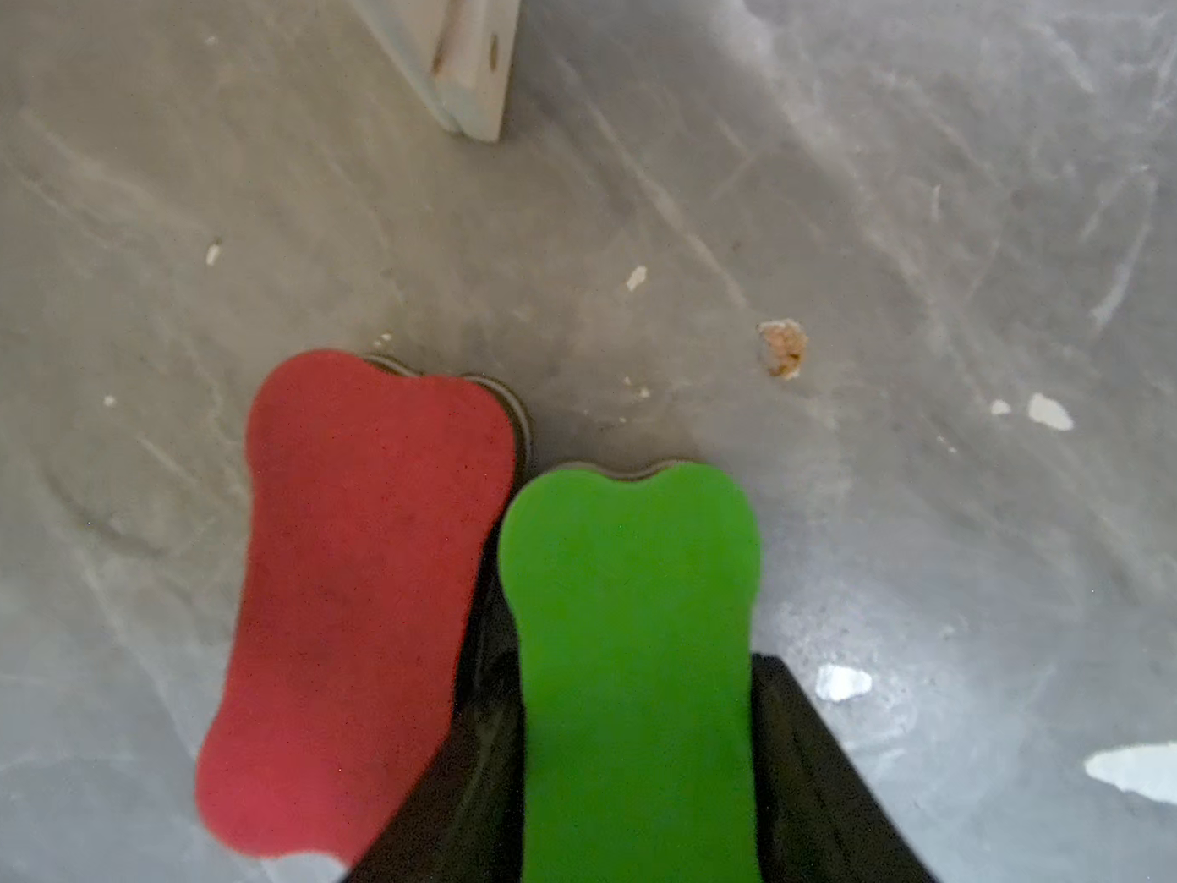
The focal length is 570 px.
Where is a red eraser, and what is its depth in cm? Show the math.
Location: (366, 578)
Endpoints: (241, 595), (466, 629)
Size in pixels = sqrt((466 - 241)**2 + (629 - 595)**2) = 228 px
Physical size ~ 3.5 cm
Depth = focal length * physical size / size in pixels = 570 * 3.5 / 228 = 8.8 cm
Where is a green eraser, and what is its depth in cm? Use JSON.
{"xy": [632, 559], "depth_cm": 8.4}
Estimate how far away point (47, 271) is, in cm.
10.2
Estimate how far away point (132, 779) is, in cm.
10.5
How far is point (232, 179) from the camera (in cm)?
10.2
